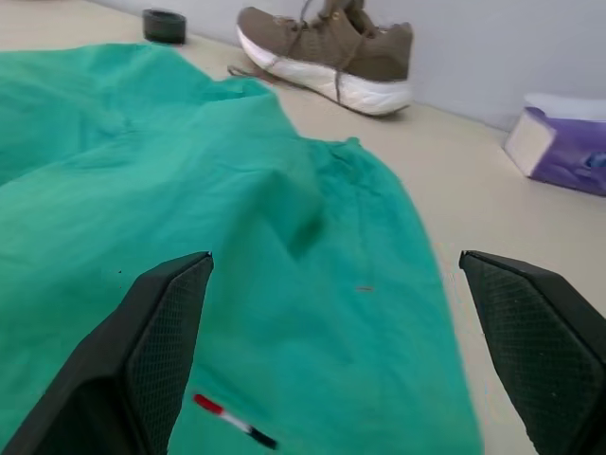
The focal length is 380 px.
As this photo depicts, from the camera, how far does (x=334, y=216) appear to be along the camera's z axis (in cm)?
26.6

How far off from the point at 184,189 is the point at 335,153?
0.193m

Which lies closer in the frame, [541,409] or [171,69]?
[541,409]

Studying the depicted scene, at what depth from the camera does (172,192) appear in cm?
16.4

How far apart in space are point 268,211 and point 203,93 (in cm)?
16.7

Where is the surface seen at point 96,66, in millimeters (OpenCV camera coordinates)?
(-170, -135, 309)

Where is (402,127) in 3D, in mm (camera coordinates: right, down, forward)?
(133, -129, 478)

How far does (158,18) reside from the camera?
506mm

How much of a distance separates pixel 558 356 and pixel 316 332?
0.403 ft

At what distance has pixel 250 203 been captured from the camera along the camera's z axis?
0.176 meters

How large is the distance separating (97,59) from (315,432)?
13.16 inches

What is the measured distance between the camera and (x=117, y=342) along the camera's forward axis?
0.061m

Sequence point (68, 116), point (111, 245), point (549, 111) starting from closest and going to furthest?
point (111, 245) < point (68, 116) < point (549, 111)

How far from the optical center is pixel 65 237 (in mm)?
135

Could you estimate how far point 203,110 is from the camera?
0.262 meters

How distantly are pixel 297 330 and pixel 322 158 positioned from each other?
0.185m

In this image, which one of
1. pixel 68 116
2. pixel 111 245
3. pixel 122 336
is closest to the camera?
pixel 122 336

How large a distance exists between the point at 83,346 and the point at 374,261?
7.72 inches

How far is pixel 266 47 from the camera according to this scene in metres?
0.489

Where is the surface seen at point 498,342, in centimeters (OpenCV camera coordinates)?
(4.6, 2.7, 8.5)

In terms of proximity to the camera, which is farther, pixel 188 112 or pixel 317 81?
pixel 317 81

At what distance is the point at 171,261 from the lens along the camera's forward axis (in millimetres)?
91

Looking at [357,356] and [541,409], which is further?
[357,356]
